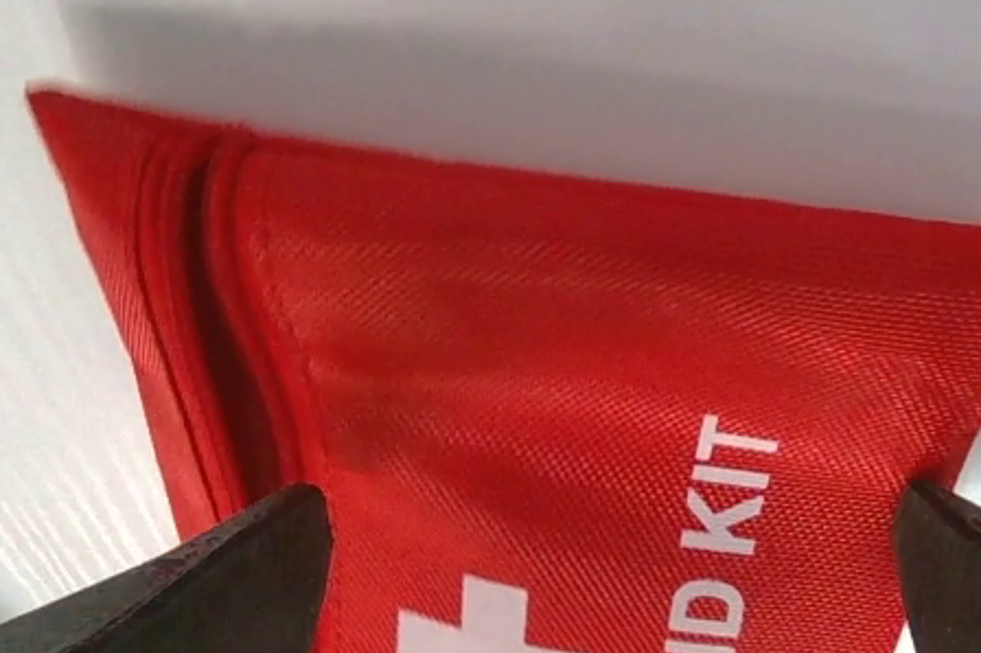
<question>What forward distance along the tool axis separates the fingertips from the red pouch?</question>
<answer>0.7 cm</answer>
